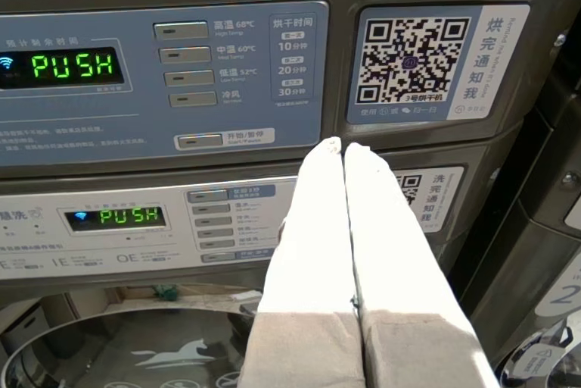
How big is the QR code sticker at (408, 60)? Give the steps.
Physical size ≈ 6.2 cm
Edge pixels: (361, 60), (458, 60)
Size in the image = 458 - 361 = 97 px
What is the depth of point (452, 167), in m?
0.388
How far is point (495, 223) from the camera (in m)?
0.547
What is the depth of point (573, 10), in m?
0.315
